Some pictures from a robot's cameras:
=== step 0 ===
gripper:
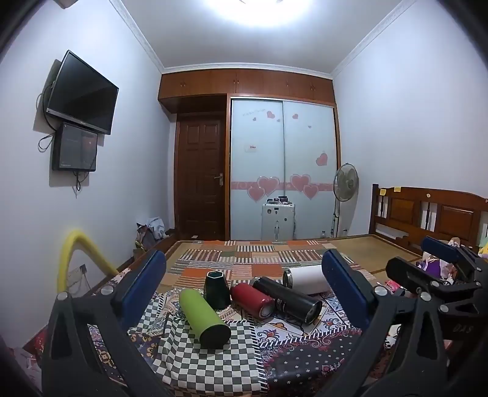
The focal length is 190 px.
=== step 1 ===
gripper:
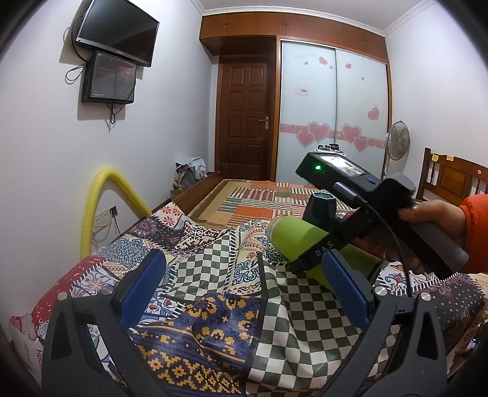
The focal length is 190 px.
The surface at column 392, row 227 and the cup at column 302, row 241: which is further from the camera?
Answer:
The cup at column 302, row 241.
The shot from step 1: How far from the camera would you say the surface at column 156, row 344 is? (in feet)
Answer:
0.3 feet.
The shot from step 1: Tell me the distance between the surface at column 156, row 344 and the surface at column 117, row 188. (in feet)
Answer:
4.1 feet.
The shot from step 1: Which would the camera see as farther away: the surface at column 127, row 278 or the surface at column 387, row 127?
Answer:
The surface at column 387, row 127.
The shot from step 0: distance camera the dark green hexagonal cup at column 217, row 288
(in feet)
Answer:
1.4 feet.
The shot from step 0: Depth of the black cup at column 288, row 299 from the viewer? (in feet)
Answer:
1.2 feet.
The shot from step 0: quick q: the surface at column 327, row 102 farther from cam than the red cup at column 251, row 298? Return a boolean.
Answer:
True
